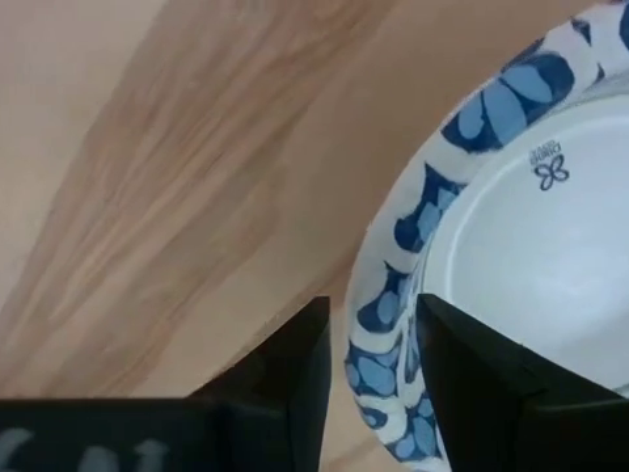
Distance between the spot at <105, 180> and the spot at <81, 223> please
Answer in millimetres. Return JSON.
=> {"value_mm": 19}
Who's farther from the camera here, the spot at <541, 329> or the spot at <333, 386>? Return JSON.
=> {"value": "spot at <333, 386>"}
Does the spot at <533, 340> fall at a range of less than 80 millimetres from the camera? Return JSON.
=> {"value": false}
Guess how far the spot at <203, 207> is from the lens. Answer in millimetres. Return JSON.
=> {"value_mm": 144}
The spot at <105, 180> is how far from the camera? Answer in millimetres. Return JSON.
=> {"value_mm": 138}
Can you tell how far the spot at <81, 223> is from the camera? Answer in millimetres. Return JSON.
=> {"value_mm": 145}
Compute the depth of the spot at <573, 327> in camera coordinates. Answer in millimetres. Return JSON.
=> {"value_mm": 161}
